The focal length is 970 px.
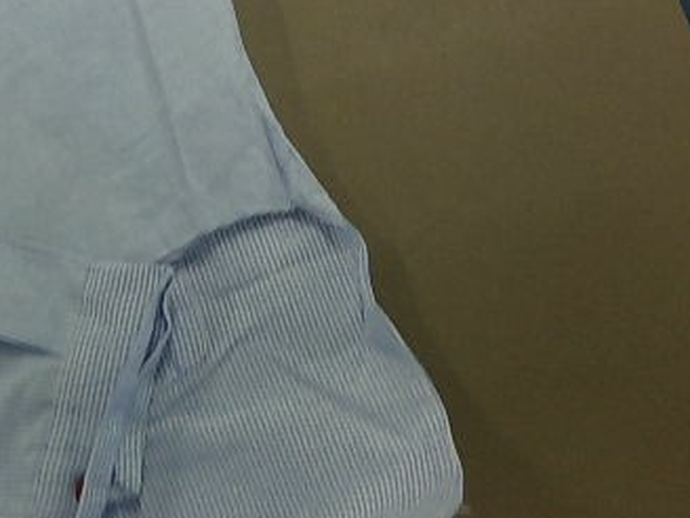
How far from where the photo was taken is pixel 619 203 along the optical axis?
1.461ft

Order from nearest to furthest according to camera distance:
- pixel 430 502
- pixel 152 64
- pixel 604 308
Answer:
pixel 430 502
pixel 604 308
pixel 152 64

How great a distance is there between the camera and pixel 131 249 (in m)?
0.444

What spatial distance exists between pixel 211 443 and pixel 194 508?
27 millimetres

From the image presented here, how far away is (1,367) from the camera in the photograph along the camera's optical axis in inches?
17.03

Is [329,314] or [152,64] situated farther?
[152,64]

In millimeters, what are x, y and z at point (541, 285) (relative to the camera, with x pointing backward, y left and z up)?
(-437, -84, -11)

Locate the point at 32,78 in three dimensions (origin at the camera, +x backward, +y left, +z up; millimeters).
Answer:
(-459, 153, 88)

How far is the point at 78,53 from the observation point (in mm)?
462

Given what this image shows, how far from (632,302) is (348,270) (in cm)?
12.1

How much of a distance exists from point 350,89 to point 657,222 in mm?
149

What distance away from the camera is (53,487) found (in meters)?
0.420

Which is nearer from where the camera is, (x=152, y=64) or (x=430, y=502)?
(x=430, y=502)

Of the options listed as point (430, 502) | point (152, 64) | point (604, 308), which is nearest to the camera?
point (430, 502)

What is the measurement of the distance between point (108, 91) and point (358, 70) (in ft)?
0.400

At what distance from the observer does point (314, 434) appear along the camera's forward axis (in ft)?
1.383

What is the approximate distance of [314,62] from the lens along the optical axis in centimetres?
46.7

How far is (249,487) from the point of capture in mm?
418

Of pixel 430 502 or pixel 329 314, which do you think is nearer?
pixel 430 502

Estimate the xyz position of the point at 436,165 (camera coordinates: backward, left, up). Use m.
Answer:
(-0.453, -0.042, 0.043)

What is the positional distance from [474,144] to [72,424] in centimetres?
22.0

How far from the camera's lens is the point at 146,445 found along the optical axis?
1.388 feet

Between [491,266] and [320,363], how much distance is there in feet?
0.283
